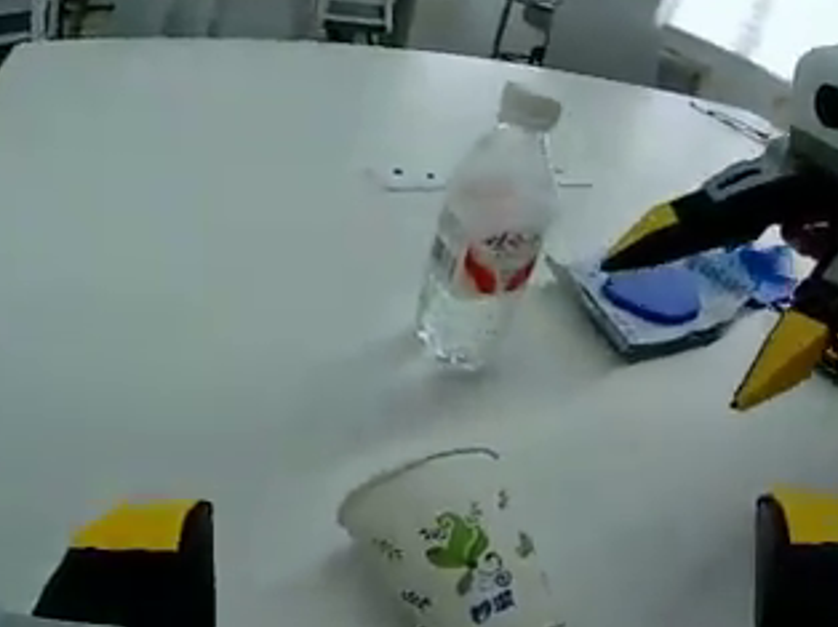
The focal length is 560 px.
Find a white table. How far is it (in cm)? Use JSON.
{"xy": [150, 265], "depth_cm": 34.0}
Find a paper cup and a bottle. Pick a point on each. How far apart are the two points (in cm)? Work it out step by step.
Paper cup: pixel (455, 550), depth ≈ 18.0 cm
Bottle: pixel (487, 241), depth ≈ 29.6 cm
Offset across the image ≈ 11.3 cm
Depth offset = 29.6 - 18.0 = 11.6 cm
Straight-line distance = sqrt(offset across the image^2 + depth offset^2) = sqrt(11.3^2 + 11.6^2) = 16.2 cm
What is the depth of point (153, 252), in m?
0.352
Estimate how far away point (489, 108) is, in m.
0.885
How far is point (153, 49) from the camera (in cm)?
74.7
